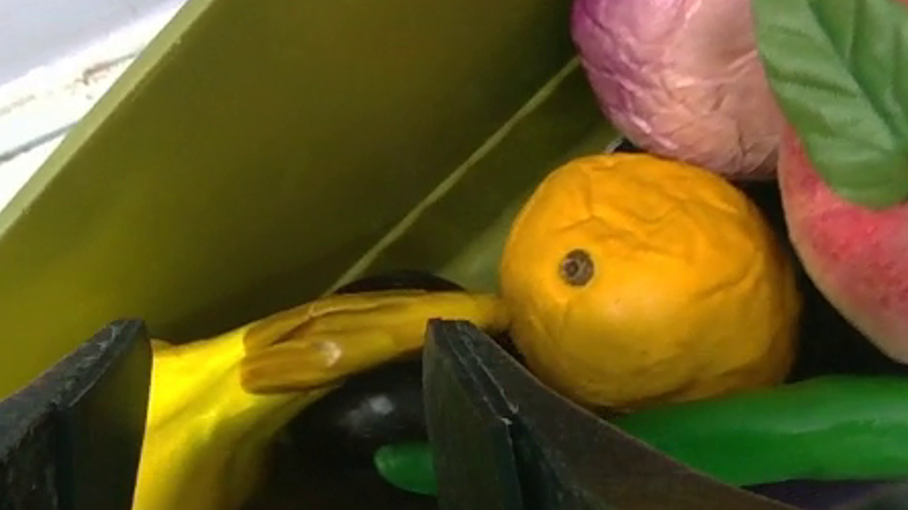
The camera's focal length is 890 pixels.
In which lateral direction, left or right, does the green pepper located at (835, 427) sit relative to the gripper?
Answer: right
